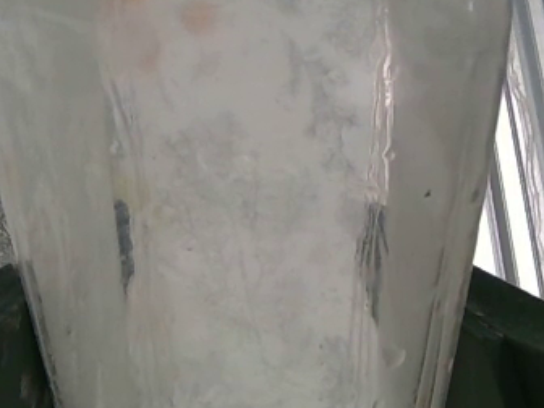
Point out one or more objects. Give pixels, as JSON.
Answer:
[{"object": "slim clear bottle", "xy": [246, 151]}]

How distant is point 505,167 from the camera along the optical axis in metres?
0.337

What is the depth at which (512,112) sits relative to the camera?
0.339 m

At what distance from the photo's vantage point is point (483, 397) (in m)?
0.074

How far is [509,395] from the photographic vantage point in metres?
0.066

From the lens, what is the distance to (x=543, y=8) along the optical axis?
346 mm

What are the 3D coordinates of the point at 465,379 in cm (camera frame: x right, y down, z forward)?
(2.4, 2.1, 8.1)

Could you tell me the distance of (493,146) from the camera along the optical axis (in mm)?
338

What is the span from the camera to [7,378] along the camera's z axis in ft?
0.254

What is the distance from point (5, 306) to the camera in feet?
0.285
